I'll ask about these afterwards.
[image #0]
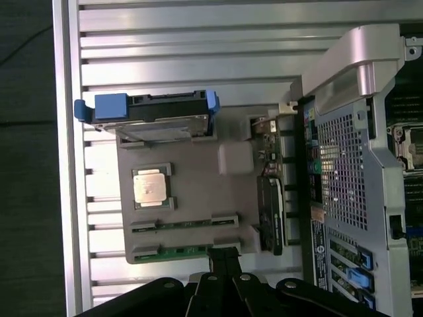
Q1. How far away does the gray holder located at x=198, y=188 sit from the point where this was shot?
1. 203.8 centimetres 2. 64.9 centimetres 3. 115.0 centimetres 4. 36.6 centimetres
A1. 4. 36.6 centimetres

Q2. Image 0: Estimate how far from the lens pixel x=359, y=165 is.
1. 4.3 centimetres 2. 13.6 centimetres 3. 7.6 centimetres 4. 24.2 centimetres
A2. 4. 24.2 centimetres

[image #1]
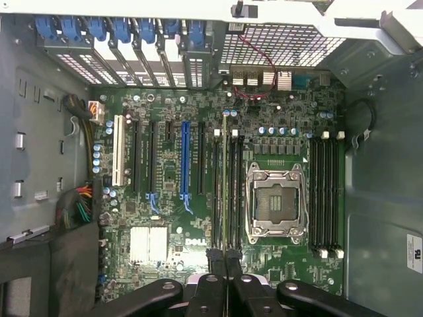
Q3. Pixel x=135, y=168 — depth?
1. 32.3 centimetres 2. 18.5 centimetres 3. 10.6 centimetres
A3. 1. 32.3 centimetres

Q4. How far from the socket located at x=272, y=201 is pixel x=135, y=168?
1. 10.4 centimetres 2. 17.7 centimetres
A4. 2. 17.7 centimetres

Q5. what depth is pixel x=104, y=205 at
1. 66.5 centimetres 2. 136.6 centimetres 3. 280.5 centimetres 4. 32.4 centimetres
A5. 4. 32.4 centimetres

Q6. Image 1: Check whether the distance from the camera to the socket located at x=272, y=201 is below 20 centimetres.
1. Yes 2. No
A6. 2. No

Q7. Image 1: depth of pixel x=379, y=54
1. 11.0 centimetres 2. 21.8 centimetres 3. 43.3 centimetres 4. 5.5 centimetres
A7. 2. 21.8 centimetres

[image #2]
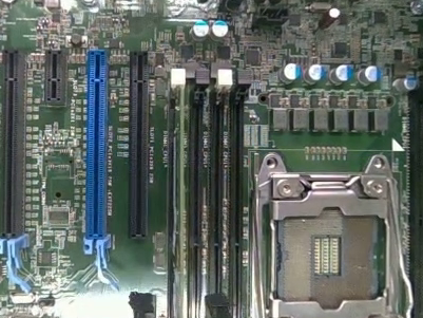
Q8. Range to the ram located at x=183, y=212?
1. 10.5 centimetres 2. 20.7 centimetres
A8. 2. 20.7 centimetres

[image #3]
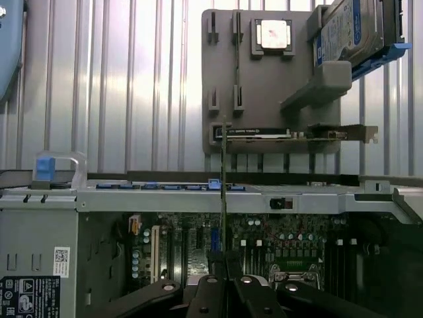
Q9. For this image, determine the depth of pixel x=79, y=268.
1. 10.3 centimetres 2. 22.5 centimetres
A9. 2. 22.5 centimetres

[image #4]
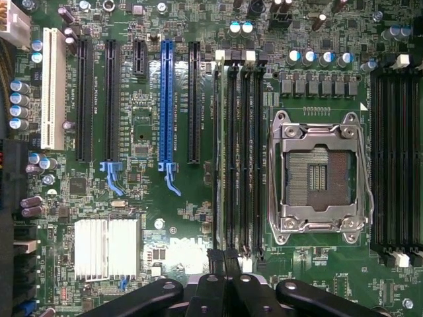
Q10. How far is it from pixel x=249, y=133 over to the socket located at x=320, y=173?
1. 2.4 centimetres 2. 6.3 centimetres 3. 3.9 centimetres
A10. 2. 6.3 centimetres

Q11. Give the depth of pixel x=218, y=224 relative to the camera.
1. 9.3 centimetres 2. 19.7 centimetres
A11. 2. 19.7 centimetres

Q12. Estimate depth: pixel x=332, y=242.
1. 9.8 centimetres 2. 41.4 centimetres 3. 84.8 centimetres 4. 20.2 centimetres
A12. 4. 20.2 centimetres

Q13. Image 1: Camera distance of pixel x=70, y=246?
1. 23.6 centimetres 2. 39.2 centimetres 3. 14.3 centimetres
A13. 1. 23.6 centimetres

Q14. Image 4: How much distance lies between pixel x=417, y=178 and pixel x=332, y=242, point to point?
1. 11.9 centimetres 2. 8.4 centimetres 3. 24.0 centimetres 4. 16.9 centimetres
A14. 2. 8.4 centimetres

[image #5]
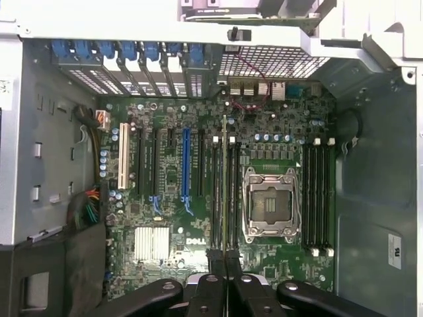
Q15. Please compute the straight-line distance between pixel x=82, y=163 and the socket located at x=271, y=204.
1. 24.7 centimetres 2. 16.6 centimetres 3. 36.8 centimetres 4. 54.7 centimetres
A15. 1. 24.7 centimetres

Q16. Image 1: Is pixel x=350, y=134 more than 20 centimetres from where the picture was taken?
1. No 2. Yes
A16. 2. Yes

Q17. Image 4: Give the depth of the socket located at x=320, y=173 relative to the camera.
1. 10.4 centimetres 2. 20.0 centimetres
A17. 2. 20.0 centimetres

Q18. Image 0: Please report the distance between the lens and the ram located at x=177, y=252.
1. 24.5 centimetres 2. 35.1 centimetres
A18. 2. 35.1 centimetres

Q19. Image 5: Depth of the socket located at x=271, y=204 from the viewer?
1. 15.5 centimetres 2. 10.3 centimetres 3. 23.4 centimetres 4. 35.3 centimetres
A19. 4. 35.3 centimetres

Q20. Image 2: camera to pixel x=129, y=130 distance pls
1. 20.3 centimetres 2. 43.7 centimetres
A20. 1. 20.3 centimetres

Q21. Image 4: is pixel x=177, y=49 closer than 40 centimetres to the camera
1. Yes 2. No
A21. 1. Yes

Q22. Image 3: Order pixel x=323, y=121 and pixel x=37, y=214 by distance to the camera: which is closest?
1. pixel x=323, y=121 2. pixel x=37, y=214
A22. 2. pixel x=37, y=214

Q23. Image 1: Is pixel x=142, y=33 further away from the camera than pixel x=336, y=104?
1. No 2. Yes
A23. 1. No

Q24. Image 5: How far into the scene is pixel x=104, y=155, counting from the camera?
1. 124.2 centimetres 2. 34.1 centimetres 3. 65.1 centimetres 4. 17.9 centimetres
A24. 2. 34.1 centimetres

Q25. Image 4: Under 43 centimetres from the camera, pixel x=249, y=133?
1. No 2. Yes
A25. 2. Yes

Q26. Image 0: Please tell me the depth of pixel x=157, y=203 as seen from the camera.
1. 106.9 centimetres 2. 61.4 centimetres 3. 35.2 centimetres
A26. 3. 35.2 centimetres

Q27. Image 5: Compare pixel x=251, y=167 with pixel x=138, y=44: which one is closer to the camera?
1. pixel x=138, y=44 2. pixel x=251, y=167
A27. 1. pixel x=138, y=44

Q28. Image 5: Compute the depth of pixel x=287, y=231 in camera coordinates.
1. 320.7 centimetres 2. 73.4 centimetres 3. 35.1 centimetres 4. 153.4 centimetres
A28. 3. 35.1 centimetres

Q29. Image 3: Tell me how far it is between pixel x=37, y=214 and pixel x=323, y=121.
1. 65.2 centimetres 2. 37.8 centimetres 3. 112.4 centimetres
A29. 2. 37.8 centimetres

